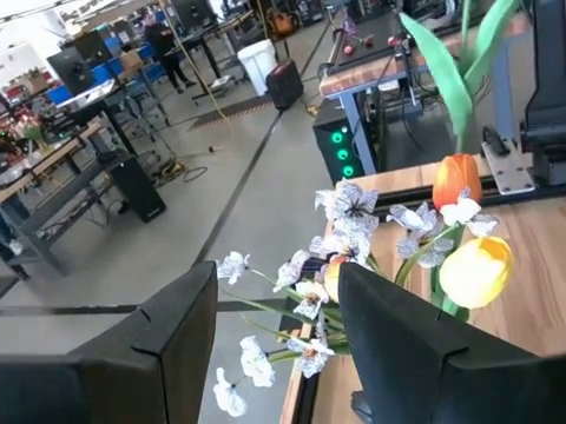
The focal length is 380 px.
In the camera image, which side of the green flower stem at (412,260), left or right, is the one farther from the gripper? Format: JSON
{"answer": "right"}

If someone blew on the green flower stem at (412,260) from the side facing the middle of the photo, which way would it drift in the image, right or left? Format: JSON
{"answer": "right"}

